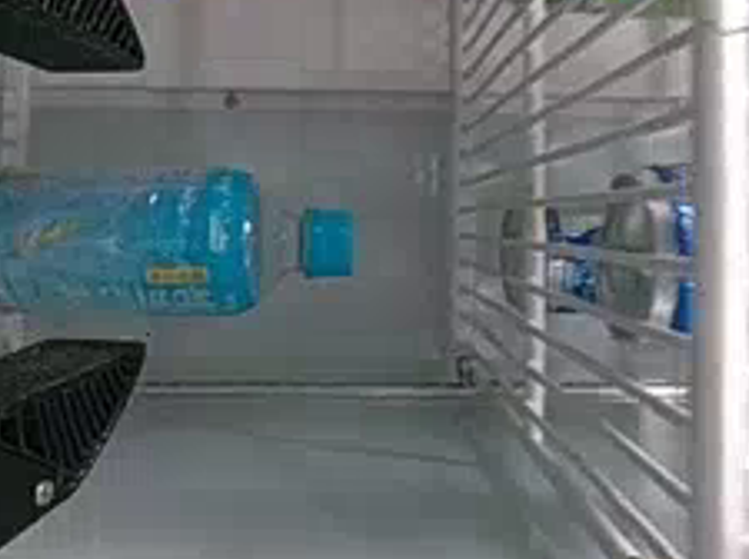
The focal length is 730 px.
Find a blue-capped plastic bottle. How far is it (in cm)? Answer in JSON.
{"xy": [164, 244], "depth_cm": 29.0}
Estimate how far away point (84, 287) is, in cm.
29.7
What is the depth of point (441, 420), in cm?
38.3
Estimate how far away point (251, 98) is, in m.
0.475
